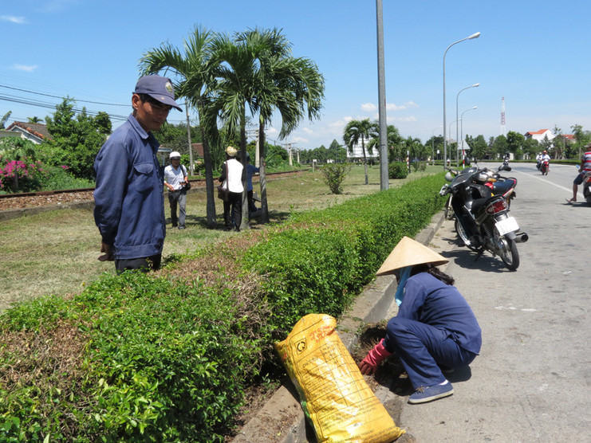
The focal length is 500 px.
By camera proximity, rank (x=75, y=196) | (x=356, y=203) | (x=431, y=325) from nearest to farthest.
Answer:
(x=431, y=325) < (x=356, y=203) < (x=75, y=196)

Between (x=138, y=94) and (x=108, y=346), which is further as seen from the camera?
(x=138, y=94)

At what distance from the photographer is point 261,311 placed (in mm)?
2920

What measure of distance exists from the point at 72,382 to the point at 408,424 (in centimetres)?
211

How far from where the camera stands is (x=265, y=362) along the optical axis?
3.39m

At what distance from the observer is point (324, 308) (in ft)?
13.1

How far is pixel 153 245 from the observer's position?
3076 mm

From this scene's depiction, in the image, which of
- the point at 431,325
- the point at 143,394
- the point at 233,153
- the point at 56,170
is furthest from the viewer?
the point at 56,170

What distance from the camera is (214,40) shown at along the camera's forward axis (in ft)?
33.9

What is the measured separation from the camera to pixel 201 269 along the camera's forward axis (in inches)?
130

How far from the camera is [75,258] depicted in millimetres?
7766

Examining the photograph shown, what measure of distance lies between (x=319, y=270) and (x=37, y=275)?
14.9 feet

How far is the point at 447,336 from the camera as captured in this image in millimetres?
3416

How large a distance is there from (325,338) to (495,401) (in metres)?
1.31

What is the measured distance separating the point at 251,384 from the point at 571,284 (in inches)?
179

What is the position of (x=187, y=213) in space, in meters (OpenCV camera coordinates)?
(-3.23, -0.23, 14.89)

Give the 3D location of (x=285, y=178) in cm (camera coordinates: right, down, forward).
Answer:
(-57, -253, 2944)

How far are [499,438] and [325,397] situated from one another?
1.04 m

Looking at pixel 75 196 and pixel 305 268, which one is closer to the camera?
pixel 305 268

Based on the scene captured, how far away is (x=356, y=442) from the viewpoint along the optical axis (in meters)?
2.60

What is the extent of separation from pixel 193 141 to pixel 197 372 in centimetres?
7809

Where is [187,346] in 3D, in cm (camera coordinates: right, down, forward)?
(-44, 51, 203)

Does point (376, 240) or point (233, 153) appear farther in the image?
point (233, 153)
